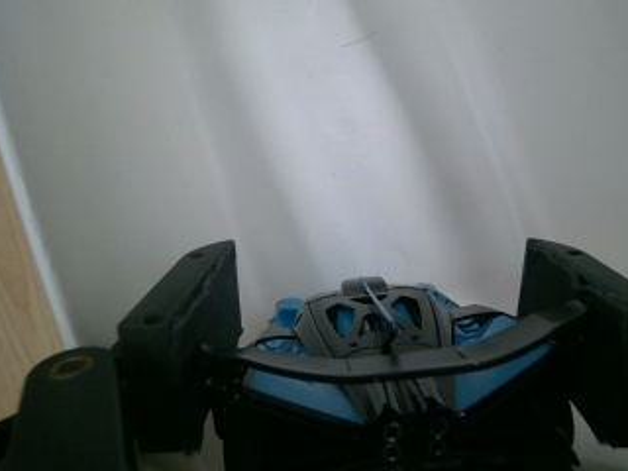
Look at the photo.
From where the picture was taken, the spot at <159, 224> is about 0.22 meters away.
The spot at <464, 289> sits 0.23 meters from the camera.
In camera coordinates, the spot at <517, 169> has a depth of 0.24 meters.
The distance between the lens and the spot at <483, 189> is 0.24 meters.
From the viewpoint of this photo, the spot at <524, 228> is 0.24 meters away.
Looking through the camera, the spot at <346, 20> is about 0.25 meters away.
